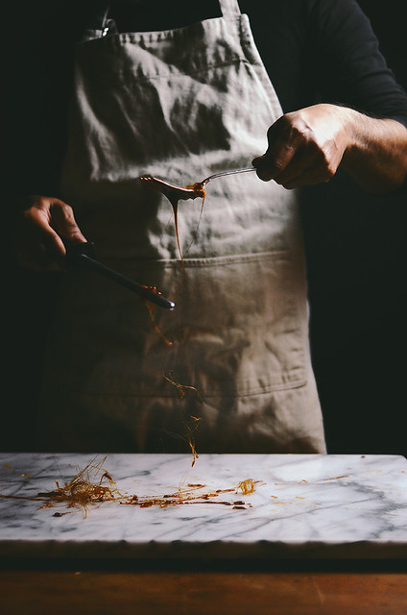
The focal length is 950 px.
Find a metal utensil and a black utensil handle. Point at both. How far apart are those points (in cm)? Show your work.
Metal utensil: at (188, 189), depth ≈ 116.2 cm
Black utensil handle: at (88, 261), depth ≈ 110.1 cm
Gap across the image ≈ 14.7 cm
Depth gap = 116.2 - 110.1 = 6.1 cm
Total distance = √(gap across the image² + depth gap²) = √(14.7² + 6.1²) = 15.9 cm
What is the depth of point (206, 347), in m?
1.23
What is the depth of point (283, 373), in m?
1.26
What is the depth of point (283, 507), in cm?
99.0
